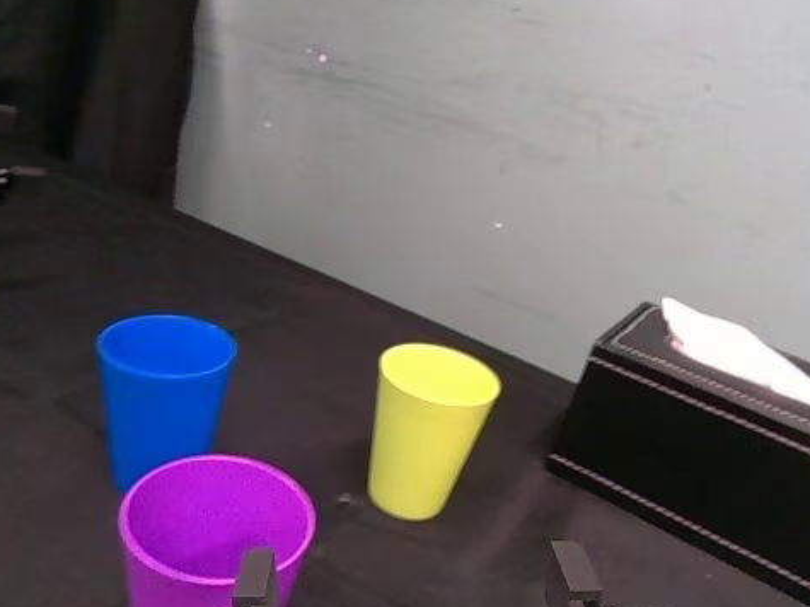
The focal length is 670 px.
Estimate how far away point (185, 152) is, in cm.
111.8
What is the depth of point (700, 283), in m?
0.727
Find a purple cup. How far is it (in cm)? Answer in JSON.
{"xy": [198, 512], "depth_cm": 25.9}
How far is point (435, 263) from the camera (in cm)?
90.2
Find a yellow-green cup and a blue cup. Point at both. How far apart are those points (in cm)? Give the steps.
Yellow-green cup: at (415, 410), depth ≈ 33.1 cm
Blue cup: at (156, 415), depth ≈ 30.6 cm
Gap across the image ≈ 12.0 cm
Depth gap = 33.1 - 30.6 = 2.5 cm
Distance = √(gap across the image² + depth gap²) = √(12.0² + 2.5²) = 12.3 cm
